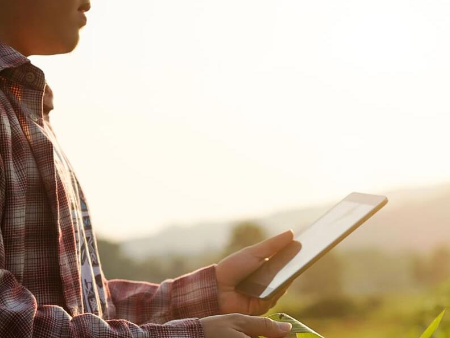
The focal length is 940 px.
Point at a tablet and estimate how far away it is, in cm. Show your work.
Pixel: (311, 244)
Edges: (247, 293), (380, 195)
Size in the image = sqrt((380 - 247)^2 + (293 - 195)^2) = 165 px
Physical size: about 18.5 cm
Depth = focal length * physical size / size in the image = 940 * 18.5 / 165 = 105.4 cm
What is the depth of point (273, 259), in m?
1.09
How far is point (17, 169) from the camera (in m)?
0.88
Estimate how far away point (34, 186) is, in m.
0.90
